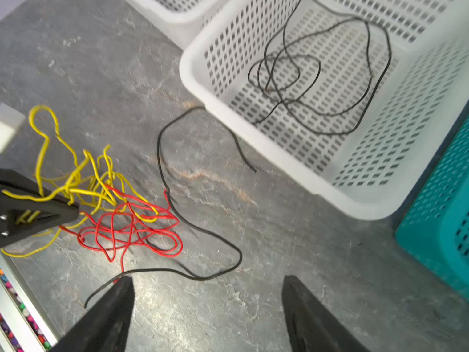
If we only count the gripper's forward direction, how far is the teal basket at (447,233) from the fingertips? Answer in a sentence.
Only counting the approach direction, the teal basket at (447,233) is forward of the fingertip plane by 7.3 cm.
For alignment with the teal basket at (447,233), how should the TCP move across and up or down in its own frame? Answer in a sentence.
To line the gripper up with the teal basket at (447,233) in its own frame, it should move 21.1 cm to the right and 4.0 cm down.
